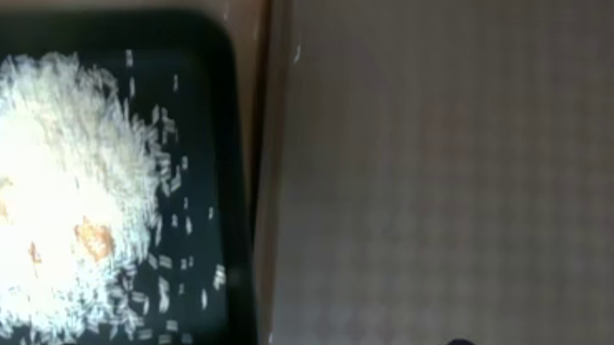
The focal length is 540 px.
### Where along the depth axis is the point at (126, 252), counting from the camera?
27.0 cm

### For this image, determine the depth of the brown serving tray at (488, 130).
33.5 cm

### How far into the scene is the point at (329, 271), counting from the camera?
29.6 cm

